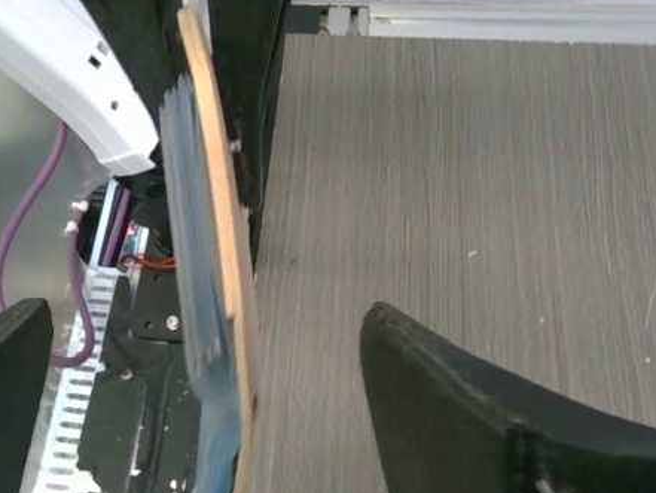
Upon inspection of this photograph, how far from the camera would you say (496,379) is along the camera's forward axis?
0.331 ft

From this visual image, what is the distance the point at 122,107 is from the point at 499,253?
0.313 metres

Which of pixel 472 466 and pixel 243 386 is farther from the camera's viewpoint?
pixel 243 386

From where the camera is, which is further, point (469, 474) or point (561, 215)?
point (561, 215)

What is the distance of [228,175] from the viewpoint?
122 mm

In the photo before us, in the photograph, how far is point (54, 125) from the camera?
57.0 cm

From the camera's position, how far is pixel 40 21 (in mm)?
332

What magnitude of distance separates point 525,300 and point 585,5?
335mm

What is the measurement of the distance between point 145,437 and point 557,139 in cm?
41.3

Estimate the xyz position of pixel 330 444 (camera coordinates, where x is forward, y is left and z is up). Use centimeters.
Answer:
(46.4, -0.1, -14.0)

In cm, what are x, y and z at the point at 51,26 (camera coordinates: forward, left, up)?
(33.6, 15.4, 12.3)

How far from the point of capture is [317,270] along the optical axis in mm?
520

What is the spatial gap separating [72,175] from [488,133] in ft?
1.197

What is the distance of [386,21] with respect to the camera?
657 mm

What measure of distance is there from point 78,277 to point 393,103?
0.314 metres

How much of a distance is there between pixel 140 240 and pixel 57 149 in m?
0.124

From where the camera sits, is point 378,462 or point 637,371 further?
point 637,371

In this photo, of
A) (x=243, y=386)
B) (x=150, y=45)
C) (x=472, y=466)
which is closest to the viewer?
(x=472, y=466)

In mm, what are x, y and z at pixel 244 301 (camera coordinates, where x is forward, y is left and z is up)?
(119, 16, -10)

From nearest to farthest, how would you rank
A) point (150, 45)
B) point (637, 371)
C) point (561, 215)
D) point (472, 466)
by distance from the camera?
1. point (472, 466)
2. point (150, 45)
3. point (637, 371)
4. point (561, 215)

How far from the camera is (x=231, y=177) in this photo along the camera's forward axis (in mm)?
124

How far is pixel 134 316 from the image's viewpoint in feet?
1.612

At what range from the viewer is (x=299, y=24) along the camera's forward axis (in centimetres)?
64.6
